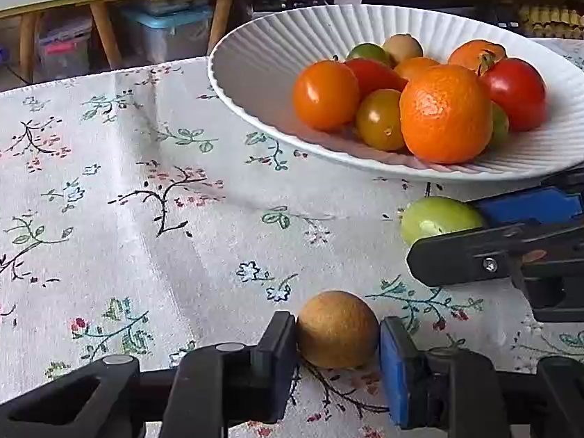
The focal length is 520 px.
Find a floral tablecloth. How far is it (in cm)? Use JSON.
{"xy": [73, 218], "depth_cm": 19.9}
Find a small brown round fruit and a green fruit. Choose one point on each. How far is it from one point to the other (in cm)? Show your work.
Small brown round fruit: pixel (338, 327), depth ≈ 15.0 cm
Green fruit: pixel (432, 218), depth ≈ 18.7 cm
Difference in the image plane ≈ 4.7 cm
Depth difference = 18.7 - 15.0 = 3.7 cm
Straight-line distance = sqrt(difference in the image plane^2 + depth difference^2) = sqrt(4.7^2 + 3.7^2) = 6.0 cm
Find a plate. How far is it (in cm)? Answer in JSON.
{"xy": [573, 120], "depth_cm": 23.4}
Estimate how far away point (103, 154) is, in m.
0.232
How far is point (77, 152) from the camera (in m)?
0.236
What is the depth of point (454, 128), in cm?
18.9
